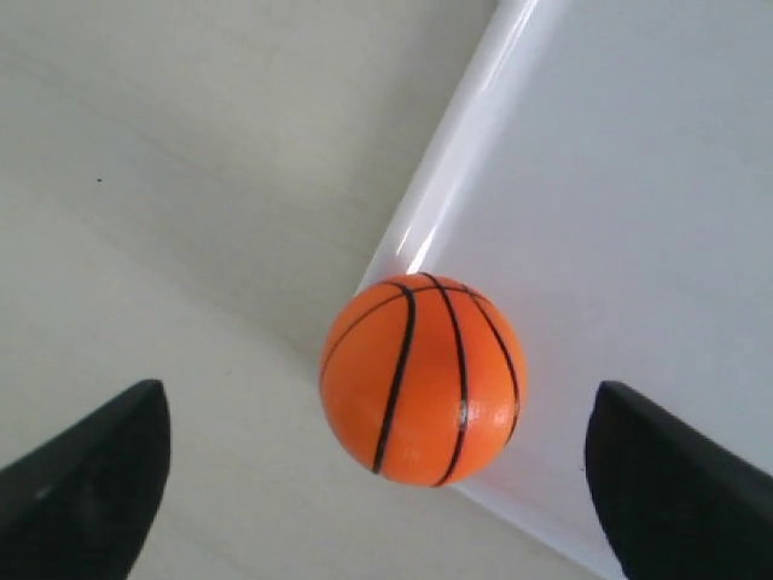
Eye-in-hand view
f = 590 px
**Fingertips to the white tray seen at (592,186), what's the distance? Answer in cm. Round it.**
The fingertips are 12 cm from the white tray seen at (592,186).

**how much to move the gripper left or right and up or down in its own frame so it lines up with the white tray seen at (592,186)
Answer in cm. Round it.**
To center the white tray seen at (592,186) on the tool axis, the gripper moves 7 cm right and 3 cm up.

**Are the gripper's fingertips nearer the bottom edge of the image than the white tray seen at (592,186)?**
Yes.

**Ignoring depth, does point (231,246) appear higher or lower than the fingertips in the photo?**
Point (231,246) is higher in the photo.

